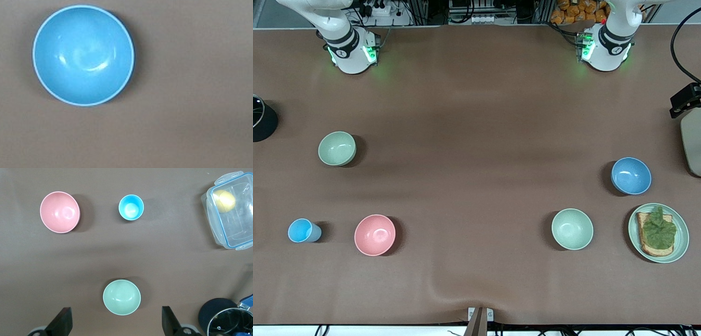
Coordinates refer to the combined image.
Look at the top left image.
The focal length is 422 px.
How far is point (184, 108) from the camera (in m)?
0.62
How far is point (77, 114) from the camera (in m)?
0.63
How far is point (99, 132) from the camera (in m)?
0.64
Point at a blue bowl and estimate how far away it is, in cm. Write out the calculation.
Position in the image: (83, 54)
Edge pixels: (33, 56), (134, 56)
Span in the image = 134 - 33 = 101 px
True span: about 13.7 cm
Depth = focal length * true span / span in the image = 422 * 13.7 / 101 = 57.2 cm
